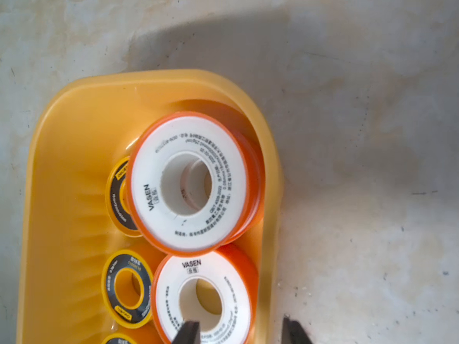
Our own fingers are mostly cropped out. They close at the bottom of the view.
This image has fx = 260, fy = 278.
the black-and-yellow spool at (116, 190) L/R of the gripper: Left.
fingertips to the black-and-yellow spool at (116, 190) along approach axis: 106 mm.
